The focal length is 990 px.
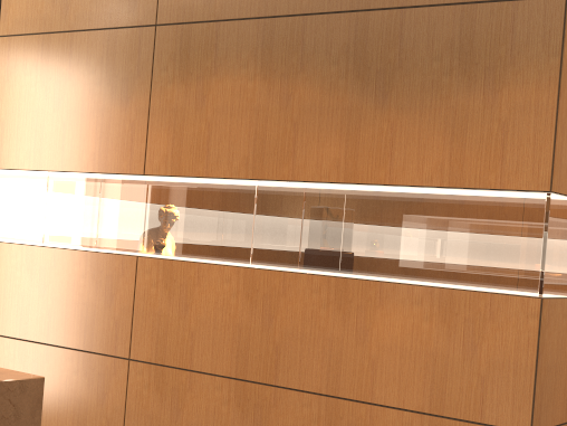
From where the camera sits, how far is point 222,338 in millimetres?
4623

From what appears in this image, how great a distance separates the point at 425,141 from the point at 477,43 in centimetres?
44

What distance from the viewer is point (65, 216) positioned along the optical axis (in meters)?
5.33

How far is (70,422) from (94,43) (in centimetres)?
197

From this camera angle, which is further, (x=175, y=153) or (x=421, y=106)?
(x=175, y=153)

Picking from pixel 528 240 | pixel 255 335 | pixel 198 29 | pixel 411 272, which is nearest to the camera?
pixel 528 240

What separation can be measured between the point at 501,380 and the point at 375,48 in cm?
149

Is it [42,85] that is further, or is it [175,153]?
[42,85]

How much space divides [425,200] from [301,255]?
66 cm

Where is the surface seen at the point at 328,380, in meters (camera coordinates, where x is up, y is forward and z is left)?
(-0.72, 4.25, -0.20)

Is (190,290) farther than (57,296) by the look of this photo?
No

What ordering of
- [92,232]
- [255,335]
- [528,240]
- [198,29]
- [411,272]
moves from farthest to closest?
[92,232] > [198,29] > [255,335] > [411,272] > [528,240]

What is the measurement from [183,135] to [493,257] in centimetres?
175

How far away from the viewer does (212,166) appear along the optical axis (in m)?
4.73

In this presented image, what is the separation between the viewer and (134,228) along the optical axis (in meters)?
5.02

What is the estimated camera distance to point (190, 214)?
4.80 metres

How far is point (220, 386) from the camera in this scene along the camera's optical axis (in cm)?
461

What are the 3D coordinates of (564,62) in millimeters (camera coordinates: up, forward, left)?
(574, 3723, -1069)

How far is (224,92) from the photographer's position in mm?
4716

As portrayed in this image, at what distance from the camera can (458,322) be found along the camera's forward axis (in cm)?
389

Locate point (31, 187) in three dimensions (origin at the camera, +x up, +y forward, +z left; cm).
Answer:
(14, 551, 136)

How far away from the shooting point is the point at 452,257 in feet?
12.9

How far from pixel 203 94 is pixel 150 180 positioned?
1.72ft
